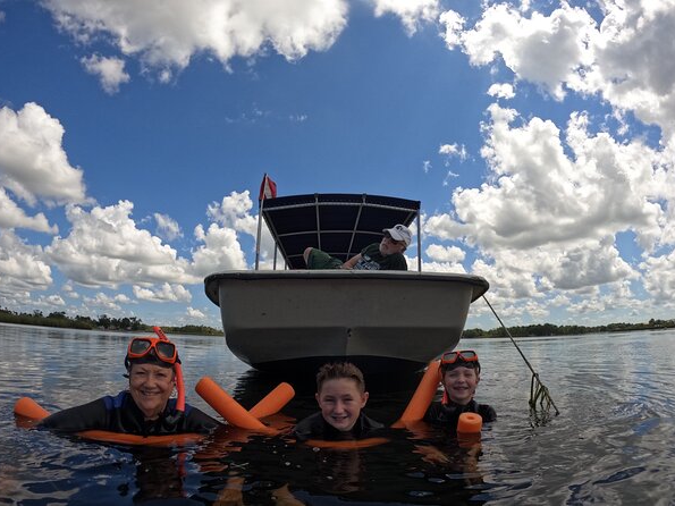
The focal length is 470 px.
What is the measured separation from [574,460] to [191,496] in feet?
7.01

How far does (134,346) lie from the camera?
10.1ft

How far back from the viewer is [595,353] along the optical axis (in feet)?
48.2

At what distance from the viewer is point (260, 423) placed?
3561 mm

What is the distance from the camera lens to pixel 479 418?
3419mm

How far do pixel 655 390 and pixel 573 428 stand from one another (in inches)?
107

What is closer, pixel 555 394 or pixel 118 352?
pixel 555 394

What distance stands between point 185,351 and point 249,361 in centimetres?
1151

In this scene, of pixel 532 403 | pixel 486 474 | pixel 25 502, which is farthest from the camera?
pixel 532 403

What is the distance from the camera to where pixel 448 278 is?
5.48 metres

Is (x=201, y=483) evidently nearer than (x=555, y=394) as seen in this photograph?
Yes

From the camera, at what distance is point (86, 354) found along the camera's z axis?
38.6 ft

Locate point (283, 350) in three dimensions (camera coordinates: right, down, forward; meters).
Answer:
(-0.66, 1.18, 5.66)

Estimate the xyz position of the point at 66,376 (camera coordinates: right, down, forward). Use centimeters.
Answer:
(-405, 184, 692)

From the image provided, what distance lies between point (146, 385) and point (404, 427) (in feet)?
6.45

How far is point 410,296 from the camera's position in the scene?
17.8 feet

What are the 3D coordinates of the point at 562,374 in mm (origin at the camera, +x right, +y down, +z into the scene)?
(3908, 2128, 8190)

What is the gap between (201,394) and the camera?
360cm

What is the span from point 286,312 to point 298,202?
2935 mm

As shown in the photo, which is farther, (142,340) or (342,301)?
(342,301)

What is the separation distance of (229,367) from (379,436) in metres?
7.63

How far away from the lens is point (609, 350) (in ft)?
54.3

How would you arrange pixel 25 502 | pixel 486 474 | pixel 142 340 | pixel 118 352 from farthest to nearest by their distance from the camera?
1. pixel 118 352
2. pixel 142 340
3. pixel 486 474
4. pixel 25 502
